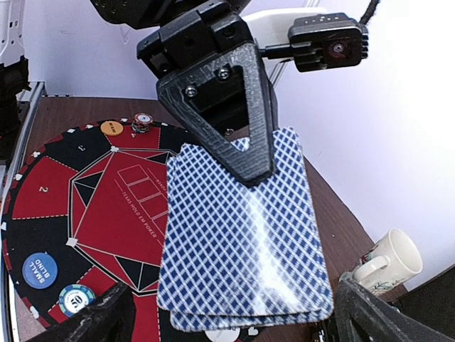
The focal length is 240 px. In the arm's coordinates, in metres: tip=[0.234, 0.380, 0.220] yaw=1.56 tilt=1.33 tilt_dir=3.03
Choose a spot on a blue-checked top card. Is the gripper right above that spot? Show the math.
Blue-checked top card: pixel (242, 254)
Spot straight below the gripper: (234, 298)
Error right in the image ~ -0.004 m
Error up in the image ~ 0.011 m
Image right, in the arm's axes = (cos(yaw), sin(yaw)) = (cos(1.56), sin(1.56)) = (0.011, 1.000)
Image up, in the arm's axes = (-sin(yaw), cos(yaw)) = (-1.000, 0.011)
Move = error right * image right + error up * image up = -0.004 * (0.011, 1.000) + 0.011 * (-1.000, 0.011) = (-0.011, -0.004) m
New position = tip + move = (0.234, 0.380) + (-0.011, -0.004) = (0.223, 0.376) m
Length of the move = sqrt((-0.011)**2 + (-0.004)**2) = 0.012 m
Lined up (within 0.02 m)? 0.012 < 0.02, so yes
